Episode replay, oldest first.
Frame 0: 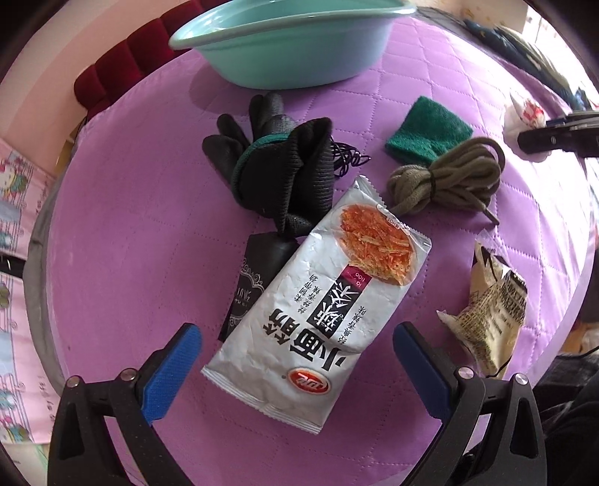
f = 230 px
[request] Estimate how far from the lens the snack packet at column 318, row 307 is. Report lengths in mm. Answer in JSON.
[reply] {"result_mm": 107}
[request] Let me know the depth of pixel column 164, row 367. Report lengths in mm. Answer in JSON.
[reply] {"result_mm": 71}
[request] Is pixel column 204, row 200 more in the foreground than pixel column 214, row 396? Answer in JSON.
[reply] {"result": false}
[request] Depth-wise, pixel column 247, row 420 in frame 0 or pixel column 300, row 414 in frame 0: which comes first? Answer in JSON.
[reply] {"result": "pixel column 300, row 414 in frame 0"}
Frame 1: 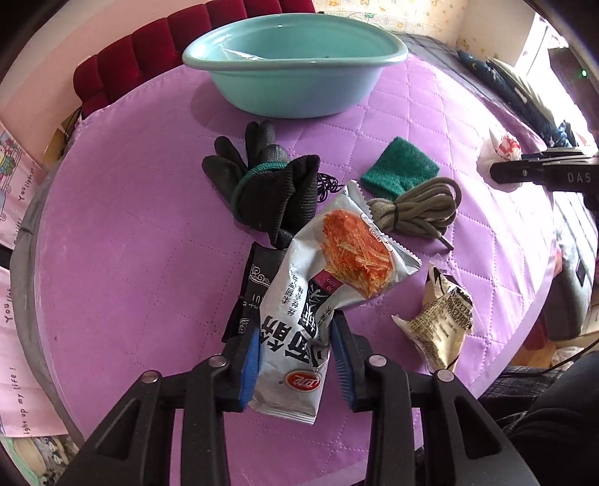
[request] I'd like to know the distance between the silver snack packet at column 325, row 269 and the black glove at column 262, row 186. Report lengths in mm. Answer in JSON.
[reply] {"result_mm": 71}
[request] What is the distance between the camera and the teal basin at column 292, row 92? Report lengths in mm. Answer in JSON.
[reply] {"result_mm": 176}
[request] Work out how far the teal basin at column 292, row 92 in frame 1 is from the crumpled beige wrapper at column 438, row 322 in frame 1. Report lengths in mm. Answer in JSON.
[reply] {"result_mm": 227}
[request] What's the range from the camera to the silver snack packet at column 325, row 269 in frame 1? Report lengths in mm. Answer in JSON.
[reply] {"result_mm": 114}
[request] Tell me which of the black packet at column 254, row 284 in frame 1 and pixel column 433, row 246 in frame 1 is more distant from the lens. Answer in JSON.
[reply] {"result": "pixel column 433, row 246 in frame 1"}
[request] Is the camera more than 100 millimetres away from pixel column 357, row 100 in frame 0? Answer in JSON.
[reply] {"result": true}
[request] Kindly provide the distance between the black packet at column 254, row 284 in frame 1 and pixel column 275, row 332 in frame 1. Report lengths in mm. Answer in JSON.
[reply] {"result_mm": 54}
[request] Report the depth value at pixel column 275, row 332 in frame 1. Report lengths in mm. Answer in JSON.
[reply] {"result_mm": 99}
